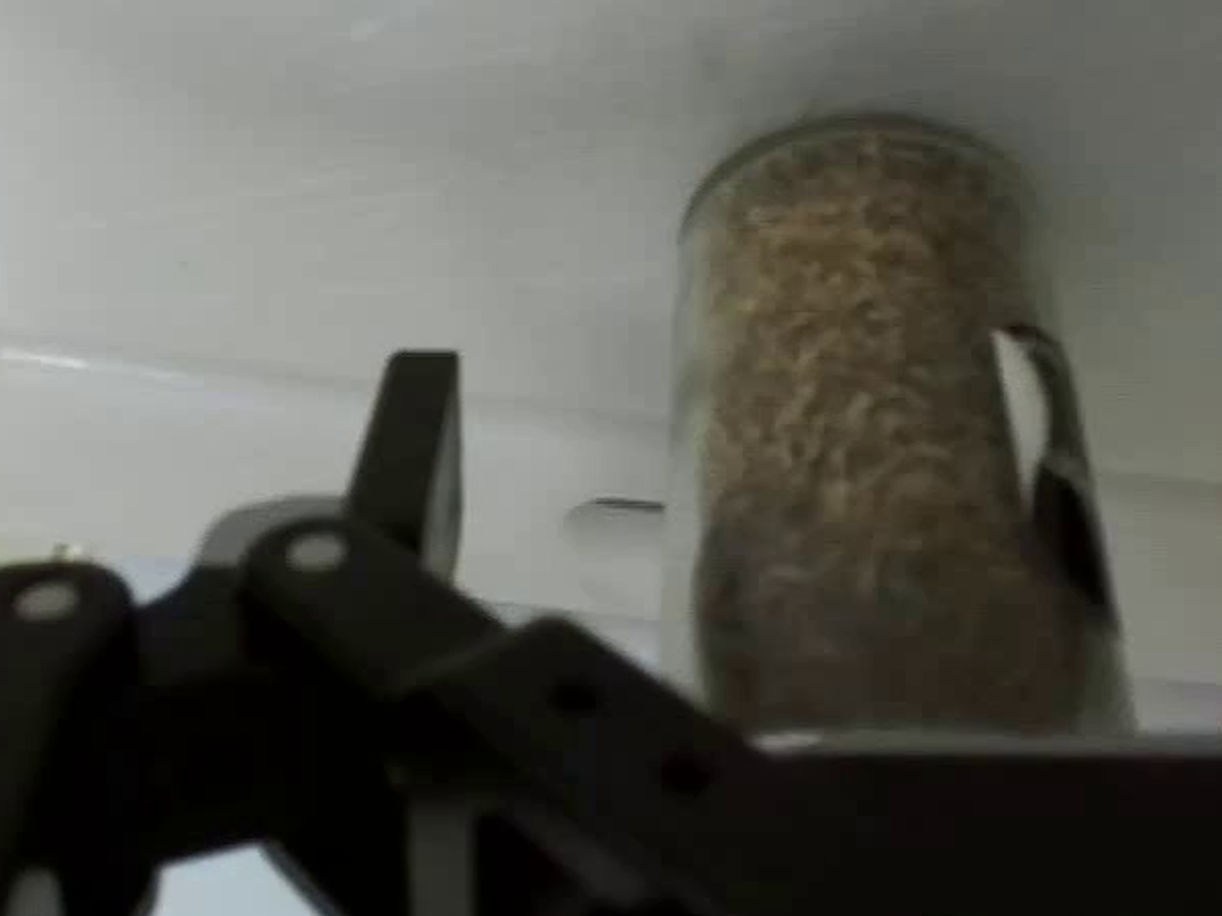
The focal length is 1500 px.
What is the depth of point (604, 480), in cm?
22.5
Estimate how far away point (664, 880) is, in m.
0.08
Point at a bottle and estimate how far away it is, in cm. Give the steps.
Location: (878, 429)
Opposite edges: (676, 424), (1080, 424)
Size in pixels = 1080 - 676 = 404 px
True size ≈ 3.9 cm
Depth = focal length · true size / size in pixels = 1500 · 3.9 / 404 = 14.5 cm
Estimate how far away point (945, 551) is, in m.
0.13
